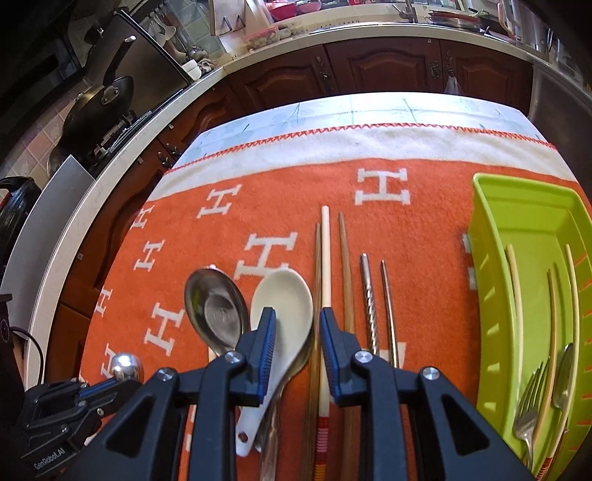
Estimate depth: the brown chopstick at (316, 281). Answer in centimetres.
15.0
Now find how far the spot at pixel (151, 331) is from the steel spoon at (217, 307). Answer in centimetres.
10.2
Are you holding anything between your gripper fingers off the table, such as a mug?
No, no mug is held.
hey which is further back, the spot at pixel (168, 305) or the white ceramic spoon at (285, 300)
spot at pixel (168, 305)
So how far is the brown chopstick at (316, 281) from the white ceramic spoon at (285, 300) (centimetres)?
2.6
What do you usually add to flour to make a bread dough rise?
Yeast
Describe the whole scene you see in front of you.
You are in a kitchen, facing a table covered with an orange cloth that has a white pattern. Spoons and chopsticks are laid out on the cloth, and a green basket on the right holds more utensils. Dark wooden cabinets and a stove with a pan are in the background.
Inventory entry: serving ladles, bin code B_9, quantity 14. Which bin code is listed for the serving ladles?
B_9
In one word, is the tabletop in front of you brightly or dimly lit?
Brightly
